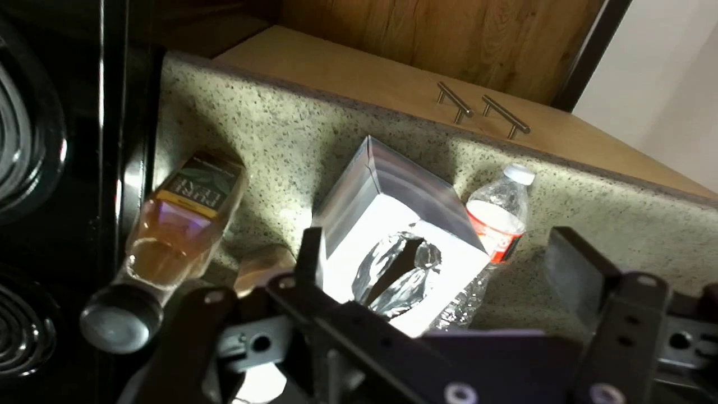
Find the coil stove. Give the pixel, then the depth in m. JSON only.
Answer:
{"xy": [78, 225], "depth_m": 0.383}

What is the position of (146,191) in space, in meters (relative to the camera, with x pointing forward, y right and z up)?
(0.411, -0.215, 0.012)

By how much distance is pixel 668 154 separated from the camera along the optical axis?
851 millimetres

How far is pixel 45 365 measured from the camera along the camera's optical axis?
0.45 m

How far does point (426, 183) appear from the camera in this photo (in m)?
0.38

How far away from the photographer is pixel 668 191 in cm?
47.3

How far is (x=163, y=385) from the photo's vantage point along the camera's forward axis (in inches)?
3.14

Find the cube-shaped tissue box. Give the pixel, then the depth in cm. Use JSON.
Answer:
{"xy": [396, 219], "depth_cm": 30.9}

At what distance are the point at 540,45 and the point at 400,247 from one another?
1.12 metres

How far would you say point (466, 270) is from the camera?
33.2cm

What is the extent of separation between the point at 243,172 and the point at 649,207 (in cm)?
45.4

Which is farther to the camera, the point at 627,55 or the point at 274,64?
the point at 627,55

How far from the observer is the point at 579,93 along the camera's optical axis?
1186mm

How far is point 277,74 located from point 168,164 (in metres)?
0.22

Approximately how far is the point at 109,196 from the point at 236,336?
329 millimetres

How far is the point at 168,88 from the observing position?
0.38m

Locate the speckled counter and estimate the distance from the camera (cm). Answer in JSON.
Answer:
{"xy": [634, 219], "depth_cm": 48.0}

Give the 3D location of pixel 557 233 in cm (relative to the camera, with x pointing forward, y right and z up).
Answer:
(15.4, 7.3, -1.1)

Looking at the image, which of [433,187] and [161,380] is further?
[433,187]

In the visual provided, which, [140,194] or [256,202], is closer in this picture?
[140,194]

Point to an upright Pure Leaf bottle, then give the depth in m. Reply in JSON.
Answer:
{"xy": [171, 235], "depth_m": 0.290}
